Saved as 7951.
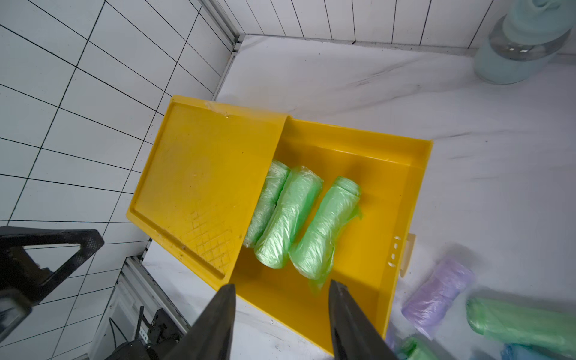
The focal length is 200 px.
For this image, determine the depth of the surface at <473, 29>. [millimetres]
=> 324 mm
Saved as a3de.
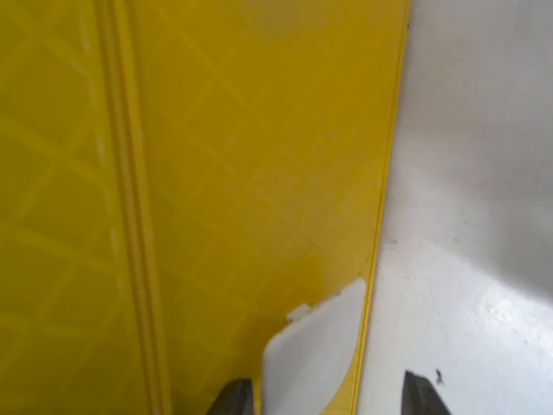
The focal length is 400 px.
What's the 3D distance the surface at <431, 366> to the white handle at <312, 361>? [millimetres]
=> 43 mm
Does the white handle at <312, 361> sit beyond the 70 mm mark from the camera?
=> yep
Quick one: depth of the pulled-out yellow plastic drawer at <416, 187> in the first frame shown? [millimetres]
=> 177 mm
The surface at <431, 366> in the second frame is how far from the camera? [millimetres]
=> 129 mm
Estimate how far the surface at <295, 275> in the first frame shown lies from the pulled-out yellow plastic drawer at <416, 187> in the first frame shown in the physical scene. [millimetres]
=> 159 mm
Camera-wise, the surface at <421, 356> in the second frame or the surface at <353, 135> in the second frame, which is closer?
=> the surface at <353, 135> in the second frame
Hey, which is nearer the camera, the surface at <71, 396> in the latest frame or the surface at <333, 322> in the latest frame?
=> the surface at <71, 396> in the latest frame
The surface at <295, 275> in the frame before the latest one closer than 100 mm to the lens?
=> nope
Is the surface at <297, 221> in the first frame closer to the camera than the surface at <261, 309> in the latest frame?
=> nope
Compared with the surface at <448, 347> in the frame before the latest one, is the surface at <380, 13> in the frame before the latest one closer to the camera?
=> nope
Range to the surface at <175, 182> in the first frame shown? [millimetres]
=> 268 mm
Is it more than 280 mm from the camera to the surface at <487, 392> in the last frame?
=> nope
